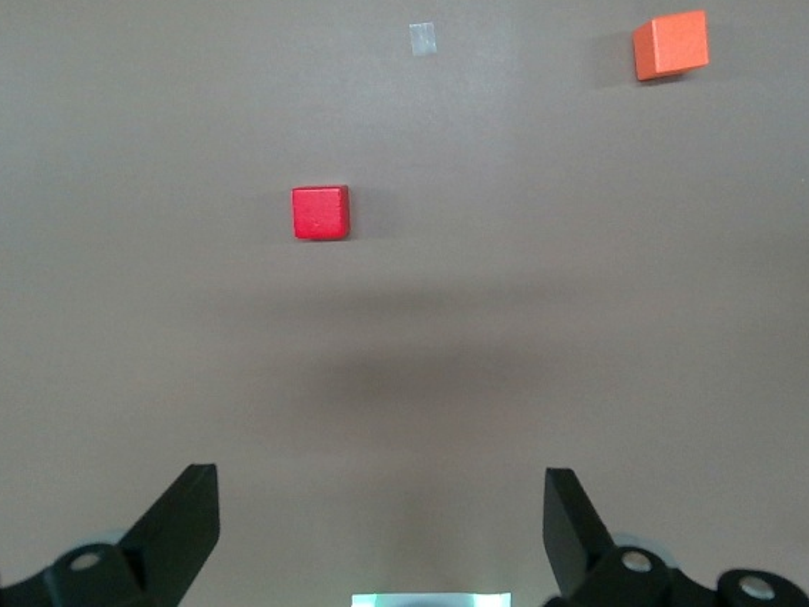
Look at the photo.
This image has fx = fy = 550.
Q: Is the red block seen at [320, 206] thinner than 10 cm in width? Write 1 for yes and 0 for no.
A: 1
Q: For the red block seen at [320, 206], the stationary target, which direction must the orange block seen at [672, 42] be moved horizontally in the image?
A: left
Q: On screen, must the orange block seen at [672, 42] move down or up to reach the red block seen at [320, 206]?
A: down
